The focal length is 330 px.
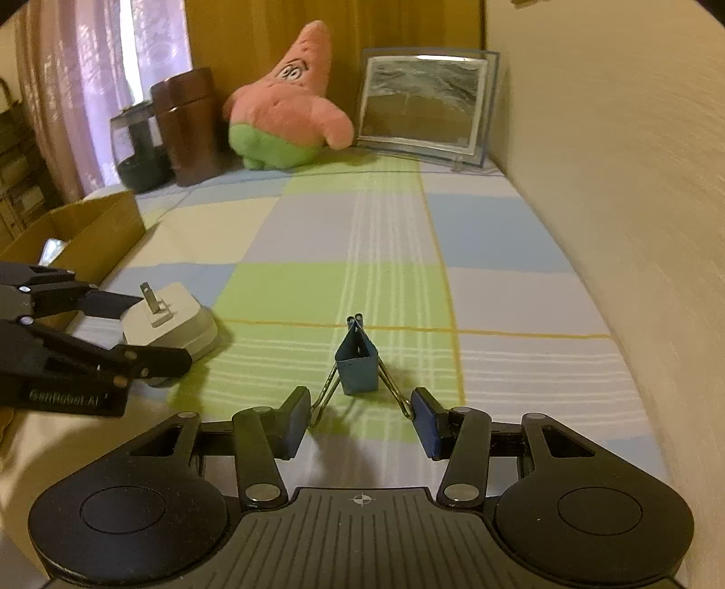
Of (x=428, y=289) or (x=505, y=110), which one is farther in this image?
(x=505, y=110)

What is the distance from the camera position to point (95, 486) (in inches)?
1.80

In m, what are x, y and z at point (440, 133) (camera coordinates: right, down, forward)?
(0.109, -0.244, 0.407)

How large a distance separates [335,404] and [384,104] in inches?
17.33

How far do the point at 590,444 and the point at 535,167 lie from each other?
1.112 feet

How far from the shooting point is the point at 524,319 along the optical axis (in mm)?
206

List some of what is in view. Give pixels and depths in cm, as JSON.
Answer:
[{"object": "brown cylinder", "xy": [190, 127], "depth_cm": 42.4}, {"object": "pink star plush", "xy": [283, 111], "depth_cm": 38.4}, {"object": "wall", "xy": [612, 159], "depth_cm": 17.2}, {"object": "checked cloth", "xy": [385, 236], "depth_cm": 29.4}, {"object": "blue binder clip", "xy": [357, 365], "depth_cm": 13.7}, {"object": "cardboard box", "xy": [86, 231], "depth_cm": 26.2}]

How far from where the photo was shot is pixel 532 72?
0.873ft

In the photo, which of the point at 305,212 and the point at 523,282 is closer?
the point at 523,282

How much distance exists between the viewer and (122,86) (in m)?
1.027

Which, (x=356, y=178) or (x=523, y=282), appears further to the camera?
(x=356, y=178)

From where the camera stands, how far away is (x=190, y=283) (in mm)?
266

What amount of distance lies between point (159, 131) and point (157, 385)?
18.31 inches

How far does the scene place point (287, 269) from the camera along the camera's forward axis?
0.874 feet

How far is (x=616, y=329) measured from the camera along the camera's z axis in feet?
0.608

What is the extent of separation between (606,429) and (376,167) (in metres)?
0.403

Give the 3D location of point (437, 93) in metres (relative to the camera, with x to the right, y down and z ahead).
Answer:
(0.105, -0.298, 0.382)

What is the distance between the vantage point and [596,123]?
181 millimetres
